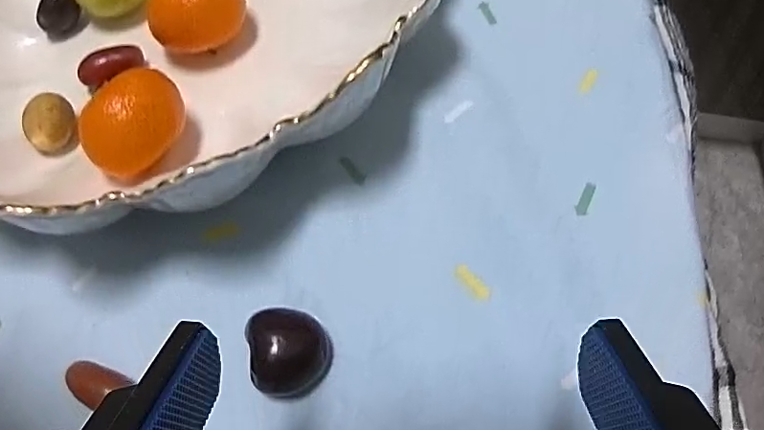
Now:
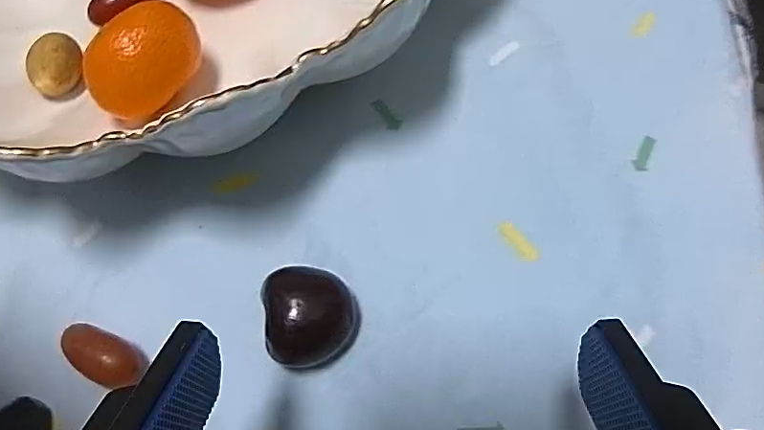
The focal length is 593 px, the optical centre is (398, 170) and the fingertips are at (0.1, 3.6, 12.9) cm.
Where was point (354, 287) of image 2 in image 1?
[327, 326]
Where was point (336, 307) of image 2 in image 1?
[312, 343]
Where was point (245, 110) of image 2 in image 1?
[229, 174]
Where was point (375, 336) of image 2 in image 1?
[346, 369]
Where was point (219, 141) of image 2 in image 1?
[206, 199]
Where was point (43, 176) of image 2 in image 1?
[46, 229]
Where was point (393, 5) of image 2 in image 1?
[357, 79]
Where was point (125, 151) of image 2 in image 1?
[122, 208]
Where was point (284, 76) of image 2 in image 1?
[263, 143]
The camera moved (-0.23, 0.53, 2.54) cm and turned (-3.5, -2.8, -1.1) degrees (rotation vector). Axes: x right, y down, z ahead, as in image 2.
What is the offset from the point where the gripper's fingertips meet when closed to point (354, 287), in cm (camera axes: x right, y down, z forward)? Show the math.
Match in image 1: (327, 326)
Lens distortion: small
Without the rotation = (327, 326) rotated by (3.5, 2.8, 1.1) degrees = (354, 286)
Shift in y = 286 - 287 = -1 px, too small to triangulate
Estimated depth: about 18.3 cm
Right of the camera = (x - centre x) * depth / focal length = (354 - 398) * 18.3 / 593 = -1.4 cm
Down from the camera = (y - centre y) * depth / focal length = (287 - 170) * 18.3 / 593 = 3.6 cm
Offset = (right, down, depth) - fingertips = (-1.4, 3.6, 18.3) - (0.1, 3.6, 12.9) = (-1.5, 0.0, 5.4) cm
Would the fingertips close on that exact spot? no
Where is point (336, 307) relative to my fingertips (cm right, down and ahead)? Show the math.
Match in image 1: (312, 343)
Lens distortion: small
Without the rotation = (312, 343) rotated by (3.5, 2.8, 1.1) degrees = (340, 302)
Shift in y = 302 - 307 = -5 px, too small to triangulate
Estimated depth: about 16.3 cm
Right of the camera: about -1.8 cm
Down from the camera: about 3.9 cm
Offset = (right, down, depth) - fingertips = (-1.8, 3.9, 16.3) - (0.1, 3.6, 12.9) = (-1.9, 0.3, 3.4) cm
Would the fingertips close on that exact spot? no
